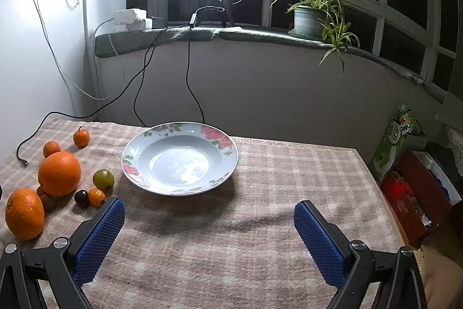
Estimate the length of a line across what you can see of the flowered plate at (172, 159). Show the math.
Physical size ≈ 17.6 cm
Opposite edges: (121, 159), (238, 159)
Apparent size = 238 - 121 = 117 px
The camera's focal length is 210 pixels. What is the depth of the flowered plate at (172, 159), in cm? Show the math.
Distance = focal length * physical size / apparent size = 210 * 17.6 / 117 = 31.6 cm
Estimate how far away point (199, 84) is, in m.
0.63
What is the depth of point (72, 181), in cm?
25.0
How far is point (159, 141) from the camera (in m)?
0.36
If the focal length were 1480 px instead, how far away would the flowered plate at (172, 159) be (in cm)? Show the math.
Distance = focal length * physical size / apparent size = 1480 * 17.6 / 117 = 222.6 cm
